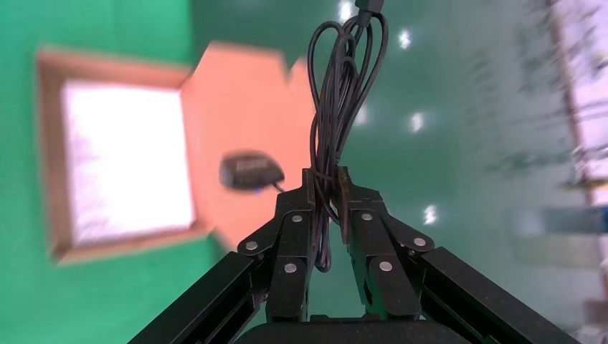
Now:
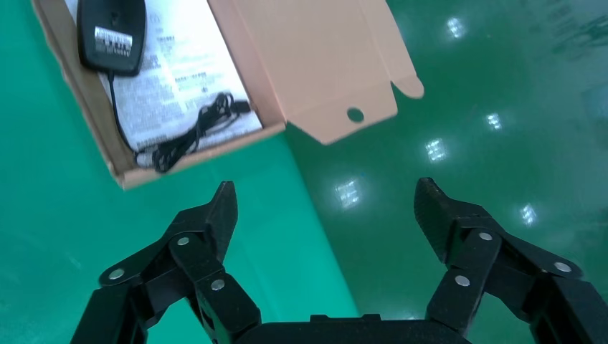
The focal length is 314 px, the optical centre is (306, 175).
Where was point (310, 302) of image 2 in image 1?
out of view
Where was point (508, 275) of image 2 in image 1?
on the gripper
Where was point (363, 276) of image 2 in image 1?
out of view
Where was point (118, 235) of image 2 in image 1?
[37, 307]
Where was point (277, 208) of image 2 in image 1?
hidden
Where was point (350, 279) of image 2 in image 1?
out of view
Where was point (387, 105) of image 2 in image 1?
hidden
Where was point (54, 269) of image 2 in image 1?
out of view
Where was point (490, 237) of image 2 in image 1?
on the gripper
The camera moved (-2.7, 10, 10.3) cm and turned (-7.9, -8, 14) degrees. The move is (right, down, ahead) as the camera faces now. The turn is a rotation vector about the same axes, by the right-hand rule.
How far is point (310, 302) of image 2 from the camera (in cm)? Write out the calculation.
Same point in image 1: out of view, so can't triangulate
Depth by eye ≈ 38.5 cm
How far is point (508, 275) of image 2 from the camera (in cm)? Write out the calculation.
Same point in image 1: it moves with the camera, so can't triangulate
Depth by eye ≈ 9.8 cm
